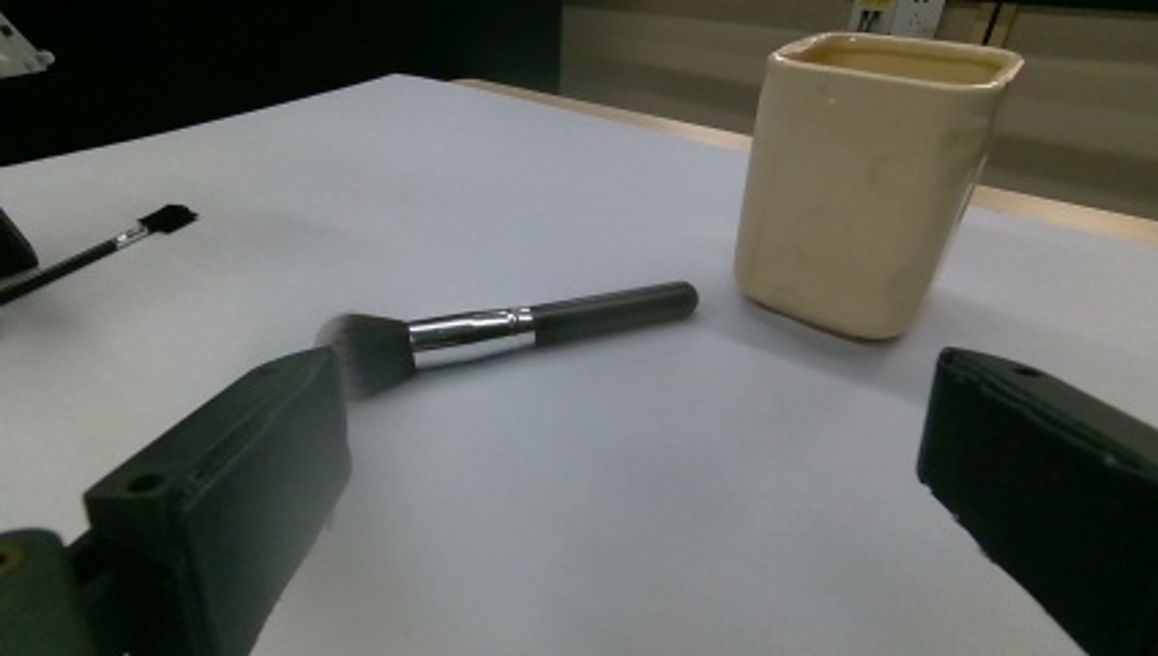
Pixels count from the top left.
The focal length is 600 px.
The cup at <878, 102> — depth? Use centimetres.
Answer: ~20 centimetres
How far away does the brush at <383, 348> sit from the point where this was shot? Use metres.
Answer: ~0.23 metres
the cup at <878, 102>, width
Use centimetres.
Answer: ~8 centimetres
